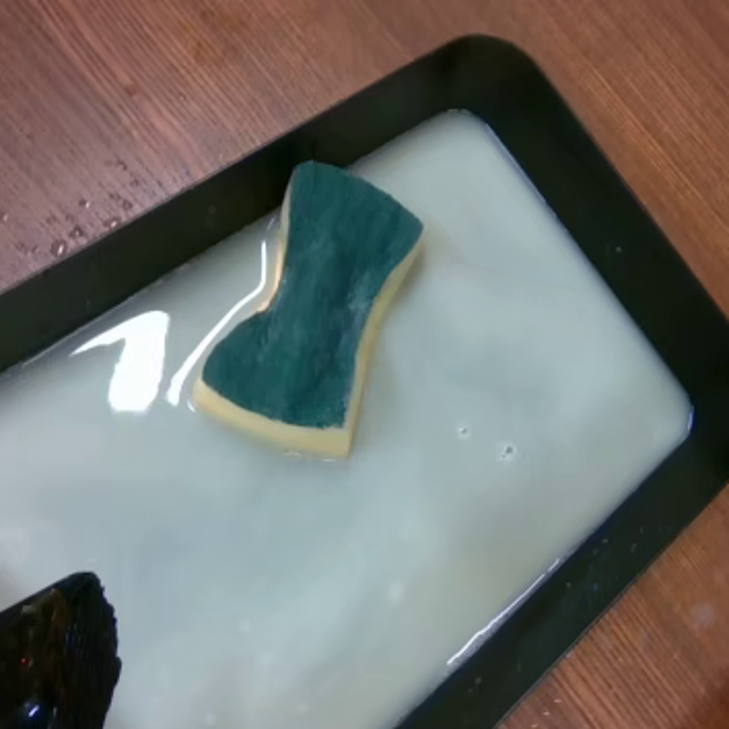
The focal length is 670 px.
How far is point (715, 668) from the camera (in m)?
0.269
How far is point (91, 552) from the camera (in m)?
0.211
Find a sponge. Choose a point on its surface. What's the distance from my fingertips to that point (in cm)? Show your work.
Where the fingertips would meet: at (440, 608), depth ≈ 9.5 cm
Sponge: at (279, 384), depth ≈ 21.1 cm
Ahead = object depth - fingertip depth = 21.1 - 9.5 = 11.6 cm
Right of the fingertips ≈ -5.2 cm
Down from the fingertips ≈ -3.0 cm
Distance = √(ahead² + right² + down²) = √(11.6² + (-5.2)² + (-3.0)²) = 13.1 cm
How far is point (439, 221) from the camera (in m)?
0.270
